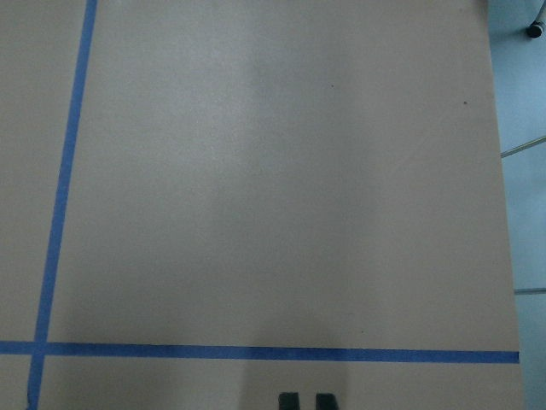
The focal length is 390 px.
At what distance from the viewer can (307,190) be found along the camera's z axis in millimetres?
355

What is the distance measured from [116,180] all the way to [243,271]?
0.444 feet

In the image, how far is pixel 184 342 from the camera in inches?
12.59

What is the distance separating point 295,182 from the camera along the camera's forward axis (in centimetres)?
35.5

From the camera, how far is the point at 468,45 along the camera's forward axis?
0.400 m

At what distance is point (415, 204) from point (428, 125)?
8.0 centimetres

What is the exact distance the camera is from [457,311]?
343 mm

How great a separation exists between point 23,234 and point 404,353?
334 mm

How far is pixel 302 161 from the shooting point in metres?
0.360

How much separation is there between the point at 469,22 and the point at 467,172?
16.3 cm

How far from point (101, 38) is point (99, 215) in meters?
0.169

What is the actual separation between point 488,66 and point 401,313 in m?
0.262

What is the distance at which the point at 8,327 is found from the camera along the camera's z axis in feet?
1.022

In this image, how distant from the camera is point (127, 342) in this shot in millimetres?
316

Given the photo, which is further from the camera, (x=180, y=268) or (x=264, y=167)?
(x=264, y=167)

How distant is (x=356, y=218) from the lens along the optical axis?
0.353 meters

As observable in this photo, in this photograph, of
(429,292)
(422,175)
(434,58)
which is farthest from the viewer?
(434,58)

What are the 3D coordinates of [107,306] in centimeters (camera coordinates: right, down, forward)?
(-13.5, 8.3, 32.1)

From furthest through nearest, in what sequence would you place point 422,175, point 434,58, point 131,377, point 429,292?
1. point 434,58
2. point 422,175
3. point 429,292
4. point 131,377

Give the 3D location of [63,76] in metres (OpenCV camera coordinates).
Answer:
(-0.191, -0.116, 0.358)

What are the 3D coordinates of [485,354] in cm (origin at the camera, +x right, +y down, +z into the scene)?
(18.1, 12.9, 33.7)

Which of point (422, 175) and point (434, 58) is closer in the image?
point (422, 175)
